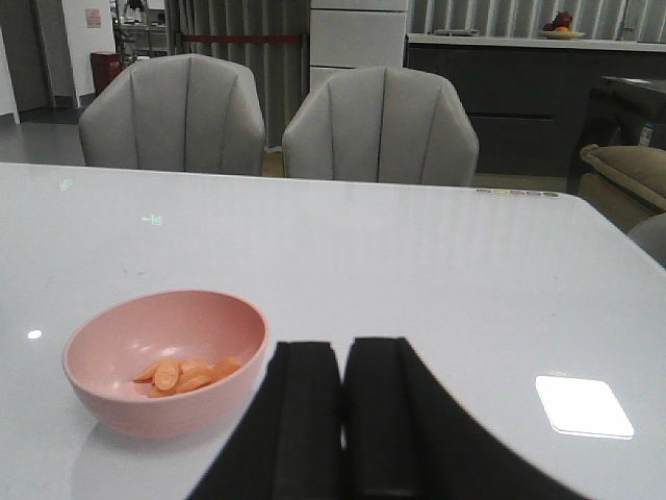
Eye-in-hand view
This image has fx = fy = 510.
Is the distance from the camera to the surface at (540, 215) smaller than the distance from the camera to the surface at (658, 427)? nope
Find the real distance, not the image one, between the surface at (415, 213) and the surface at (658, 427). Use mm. ~457 mm
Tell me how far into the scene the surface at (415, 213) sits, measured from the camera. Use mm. ~784 mm
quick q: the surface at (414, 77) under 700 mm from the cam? nope
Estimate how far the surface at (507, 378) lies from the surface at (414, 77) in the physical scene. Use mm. ~1042 mm
